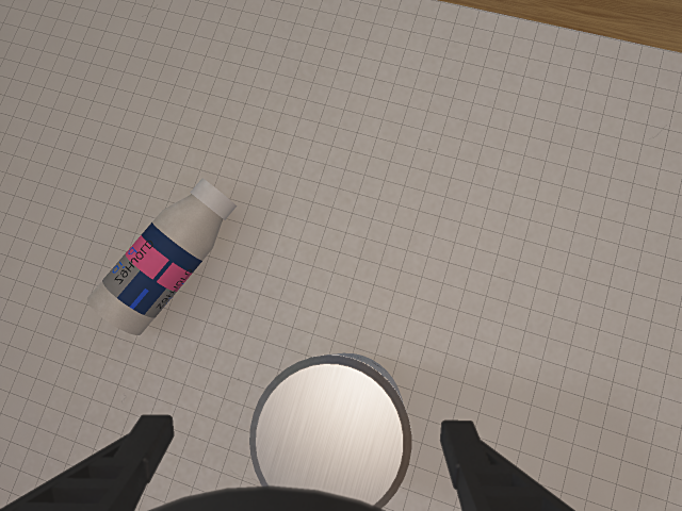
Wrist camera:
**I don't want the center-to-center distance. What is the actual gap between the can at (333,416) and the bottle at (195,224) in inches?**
4.0

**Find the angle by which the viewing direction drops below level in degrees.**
78

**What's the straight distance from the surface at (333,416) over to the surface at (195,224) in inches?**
6.5

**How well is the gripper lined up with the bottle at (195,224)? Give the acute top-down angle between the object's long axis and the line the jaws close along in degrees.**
52

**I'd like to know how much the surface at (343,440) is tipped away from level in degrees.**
0

